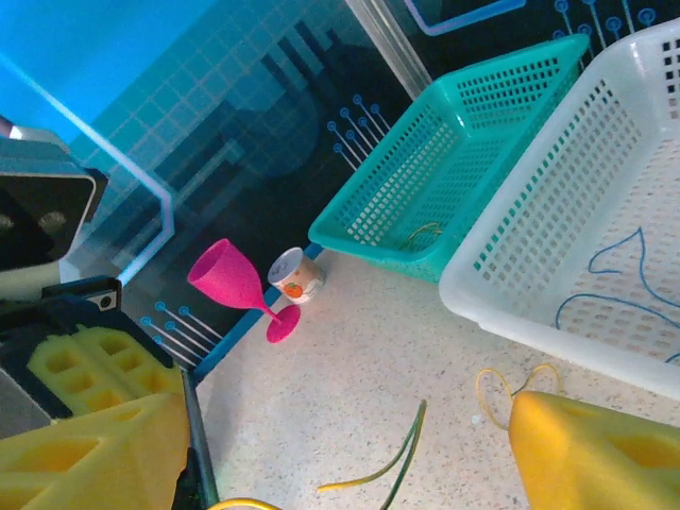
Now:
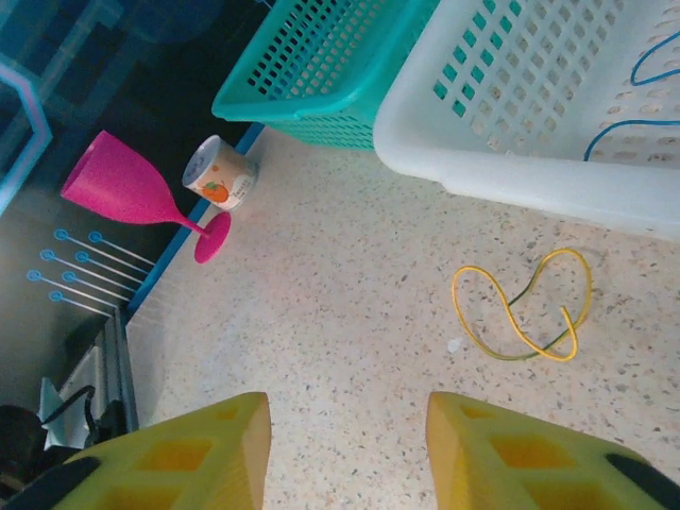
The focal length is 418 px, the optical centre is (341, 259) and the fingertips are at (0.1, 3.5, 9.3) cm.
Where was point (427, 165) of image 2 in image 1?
[471, 313]
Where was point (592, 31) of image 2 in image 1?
[567, 235]
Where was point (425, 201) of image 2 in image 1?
[459, 321]
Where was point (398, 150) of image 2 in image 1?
[454, 299]
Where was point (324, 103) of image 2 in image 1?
[407, 258]
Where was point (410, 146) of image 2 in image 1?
[461, 298]
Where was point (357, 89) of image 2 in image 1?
[429, 255]
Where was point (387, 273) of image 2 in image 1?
[430, 368]
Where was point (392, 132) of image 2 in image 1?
[451, 287]
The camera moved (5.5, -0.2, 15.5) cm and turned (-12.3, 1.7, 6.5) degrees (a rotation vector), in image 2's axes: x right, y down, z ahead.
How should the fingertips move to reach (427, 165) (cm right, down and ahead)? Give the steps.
Match in image 1: (471, 313)
Lens distortion: small
With the camera's turn undone = (471, 313) rotated by (12.3, -1.7, -6.5) degrees = (458, 209)
Disparity in y = 209 − 165 = 44 px
Pixels from centre = 209 − 259 = -50 px
Depth = (focal length × move down − pixels from centre × move ahead) / disparity = (418 × (-0.2) − (-50) × 15.5) / 44 = (-83.6 − (-775)) / 44 = 691.4 / 44 = 15.7 cm
Right of the camera = (x − centre x) × depth / focal length = (427 − 341) × 15.7 / 418 = 3.2 cm
Down from the camera = (y − centre y) × depth / focal length = (165 − 259) × 15.7 / 418 = -3.5 cm
From the fingertips = (right, down, depth) − fingertips = (3.2, -3.5, 15.7) − (0.1, 3.5, 9.3) = (3.1, -7.0, 6.4) cm
Would closing now pinch that exact spot? no
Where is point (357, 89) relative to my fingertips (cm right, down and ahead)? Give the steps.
Match in image 1: (429, 255)
Lens distortion: small
With the camera's turn undone = (429, 255) rotated by (12.3, -1.7, -6.5) degrees = (412, 155)
Disparity in y = 155 − 89 = 66 px
Pixels from centre = 155 − 259 = -104 px
Depth = (focal length × move down − pixels from centre × move ahead) / disparity = (418 × (-0.2) − (-104) × 15.5) / 66 = (-83.6 − (-1612)) / 66 = 1528.4 / 66 = 23.2 cm
Right of the camera = (x − centre x) × depth / focal length = (357 − 341) × 23.2 / 418 = 0.9 cm
Down from the camera = (y − centre y) × depth / focal length = (89 − 259) × 23.2 / 418 = -9.4 cm
From the fingertips = (right, down, depth) − fingertips = (0.9, -9.4, 23.2) − (0.1, 3.5, 9.3) = (0.8, -12.9, 13.9) cm
Would closing now pinch that exact spot? no
